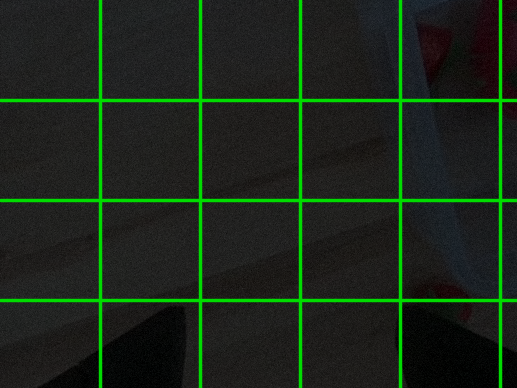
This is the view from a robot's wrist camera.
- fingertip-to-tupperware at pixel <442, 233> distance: 20 cm
